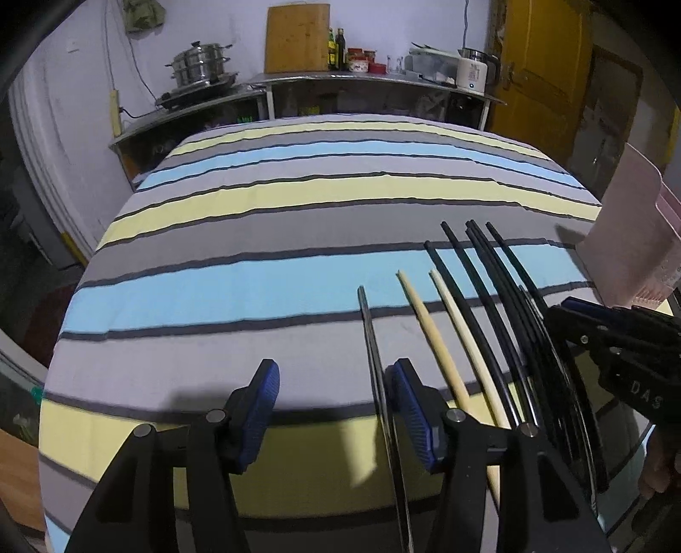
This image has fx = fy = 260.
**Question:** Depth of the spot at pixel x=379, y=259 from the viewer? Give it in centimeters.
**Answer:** I'd say 16.8 cm.

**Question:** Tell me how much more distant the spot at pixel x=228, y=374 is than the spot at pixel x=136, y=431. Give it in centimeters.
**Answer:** Around 6.1 cm deeper.

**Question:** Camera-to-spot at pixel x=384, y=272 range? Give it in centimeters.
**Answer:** 16.1 cm from the camera.

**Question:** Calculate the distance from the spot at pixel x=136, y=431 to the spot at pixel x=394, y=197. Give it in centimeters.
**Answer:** Somewhere around 23.3 cm.

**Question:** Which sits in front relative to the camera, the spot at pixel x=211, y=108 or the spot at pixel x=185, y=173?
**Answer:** the spot at pixel x=185, y=173

